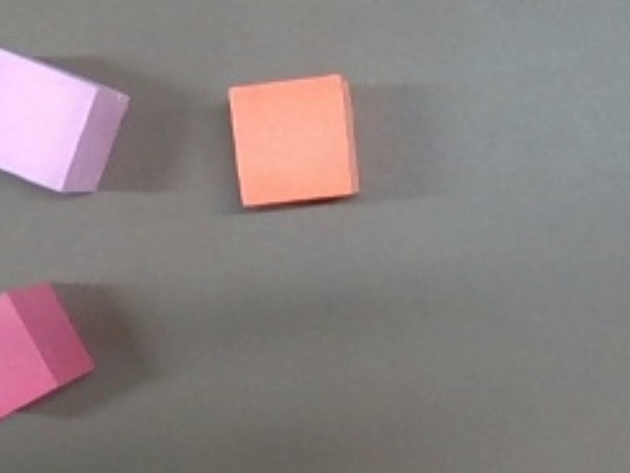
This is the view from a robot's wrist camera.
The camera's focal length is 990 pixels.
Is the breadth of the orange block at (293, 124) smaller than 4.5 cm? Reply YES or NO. NO
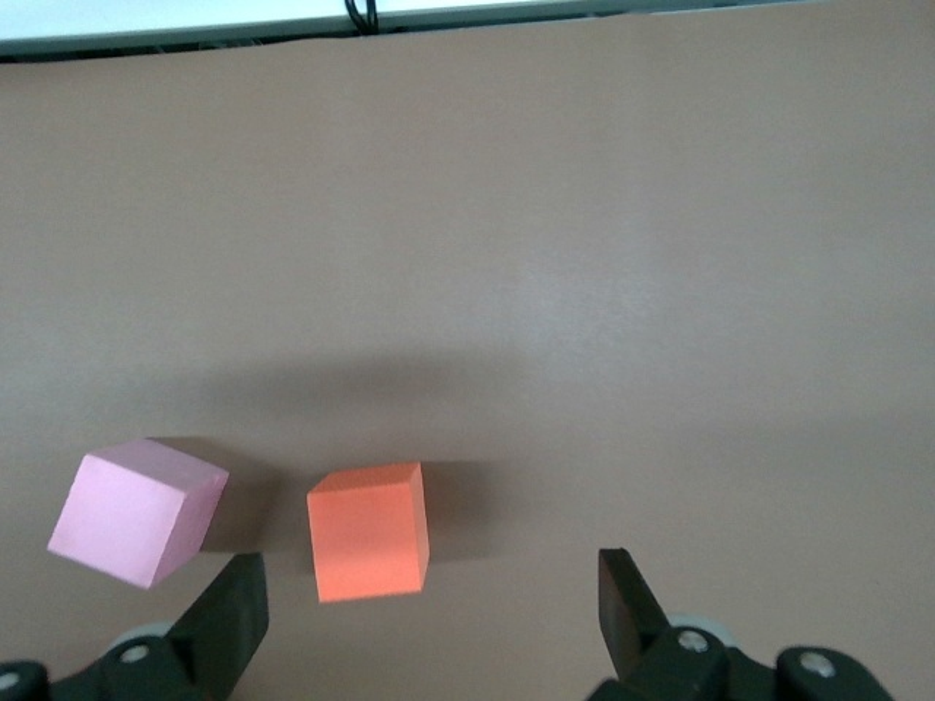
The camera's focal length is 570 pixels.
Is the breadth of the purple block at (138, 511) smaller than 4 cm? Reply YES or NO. NO
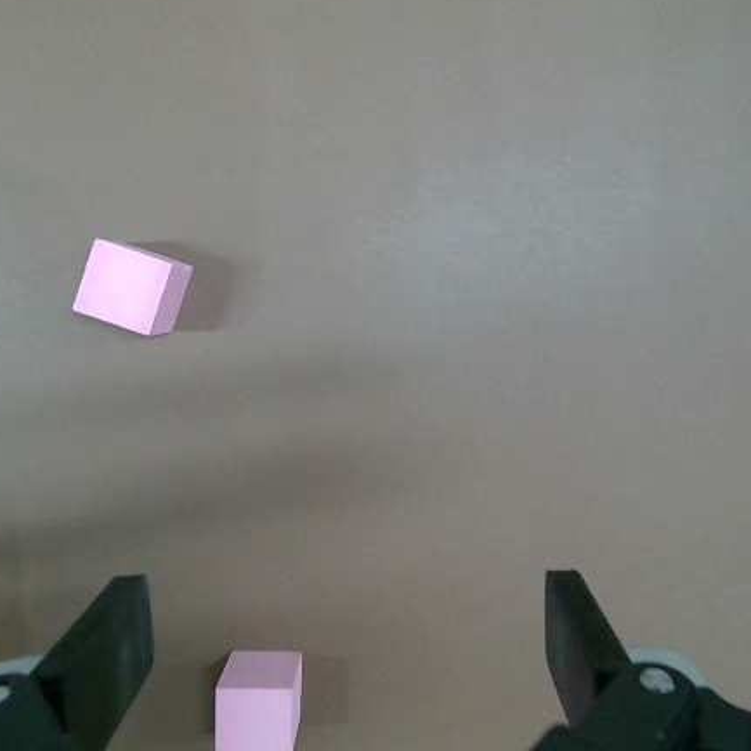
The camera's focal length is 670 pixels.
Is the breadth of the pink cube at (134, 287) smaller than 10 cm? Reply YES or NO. YES
